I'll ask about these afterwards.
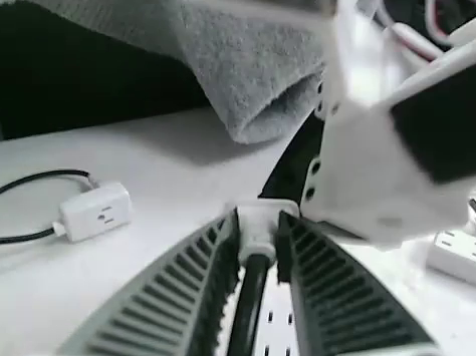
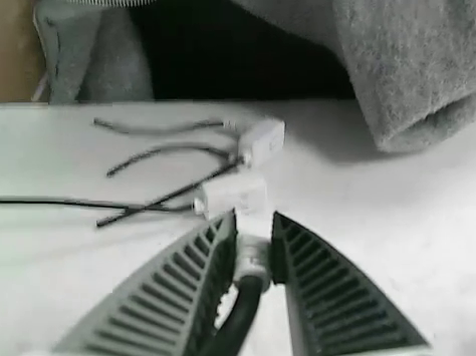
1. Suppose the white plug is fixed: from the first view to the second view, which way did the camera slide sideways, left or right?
left
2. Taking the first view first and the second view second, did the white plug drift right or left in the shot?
right
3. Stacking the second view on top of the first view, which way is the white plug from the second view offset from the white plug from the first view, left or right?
right
